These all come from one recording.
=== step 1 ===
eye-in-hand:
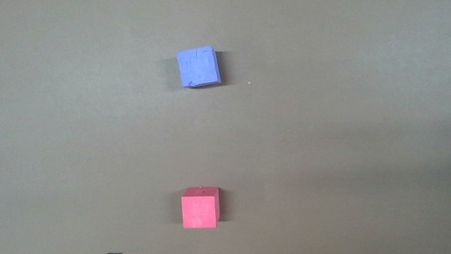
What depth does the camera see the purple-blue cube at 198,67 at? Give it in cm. 55.7 centimeters
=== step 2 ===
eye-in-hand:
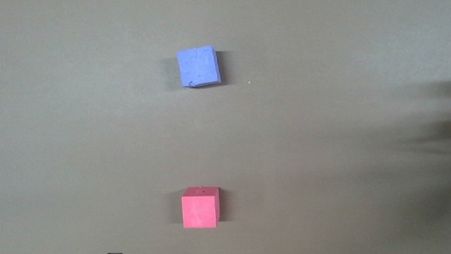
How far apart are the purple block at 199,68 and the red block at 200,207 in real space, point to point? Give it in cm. 24.2 centimeters
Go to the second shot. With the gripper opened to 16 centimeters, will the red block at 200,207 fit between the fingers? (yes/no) Yes
